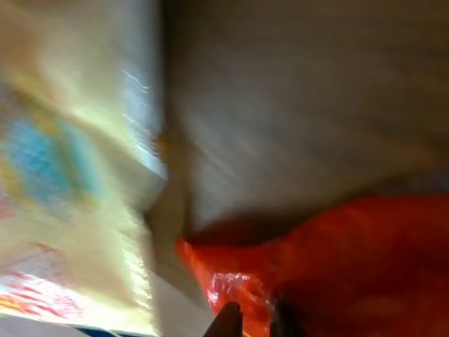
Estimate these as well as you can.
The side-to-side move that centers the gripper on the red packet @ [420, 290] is 4.0cm right.
